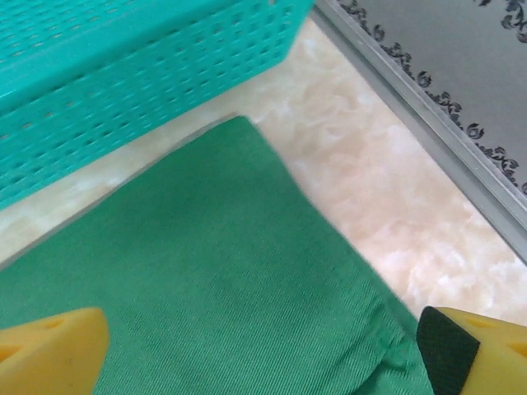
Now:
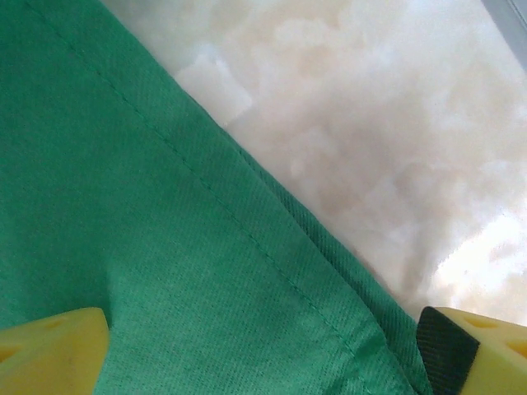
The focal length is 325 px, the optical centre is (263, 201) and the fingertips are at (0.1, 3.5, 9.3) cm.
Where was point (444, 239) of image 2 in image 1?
[419, 261]
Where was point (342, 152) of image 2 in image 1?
[361, 210]
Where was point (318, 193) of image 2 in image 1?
[349, 228]
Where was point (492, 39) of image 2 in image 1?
[434, 167]
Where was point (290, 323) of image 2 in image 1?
[333, 295]
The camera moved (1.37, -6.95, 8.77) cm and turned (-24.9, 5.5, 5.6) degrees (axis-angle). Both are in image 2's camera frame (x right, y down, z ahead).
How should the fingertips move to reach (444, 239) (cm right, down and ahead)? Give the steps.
Same point in image 1: (419, 261)
Lens distortion: small
With the camera's turn undone = (419, 261) rotated by (24.9, -5.5, -5.6) degrees = (383, 104)
Disparity in y = 104 - 239 = -135 px
Pixels from centre = 104 - 201 = -97 px
Depth = (focal length * move down - pixels from centre * move ahead) / disparity = (325 * (-6.95) - (-97) * 8.77) / (-135) = (-2258.75 - (-850.69)) / (-135) = -1408.06 / (-135) = 10.4 cm
Right of the camera = (x - centre x) * depth / focal length = (444 - 263) * 10.4 / 325 = 5.8 cm
Down from the camera = (y - centre y) * depth / focal length = (239 - 201) * 10.4 / 325 = 1.2 cm
From the fingertips = (right, down, depth) - fingertips = (5.8, 1.2, 10.4) - (0.1, 3.5, 9.3) = (5.7, -2.3, 1.1) cm
Would the fingertips close on that exact spot? no
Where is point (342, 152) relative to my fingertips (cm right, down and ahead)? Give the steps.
Same point in image 1: (361, 210)
Lens distortion: small
With the camera's turn undone = (361, 210) rotated by (24.9, -5.5, -5.6) degrees = (328, 54)
Disparity in y = 54 - 152 = -98 px
Pixels from centre = 54 - 201 = -147 px
Depth = (focal length * move down - pixels from centre * move ahead) / disparity = (325 * (-6.95) - (-147) * 8.77) / (-98) = (-2258.75 - (-1289.19)) / (-98) = -969.56 / (-98) = 9.9 cm
Right of the camera = (x - centre x) * depth / focal length = (342 - 263) * 9.9 / 325 = 2.4 cm
Down from the camera = (y - centre y) * depth / focal length = (152 - 201) * 9.9 / 325 = -1.5 cm
From the fingertips = (right, down, depth) - fingertips = (2.4, -1.5, 9.9) - (0.1, 3.5, 9.3) = (2.3, -5.0, 0.6) cm
Would the fingertips close on that exact spot? no
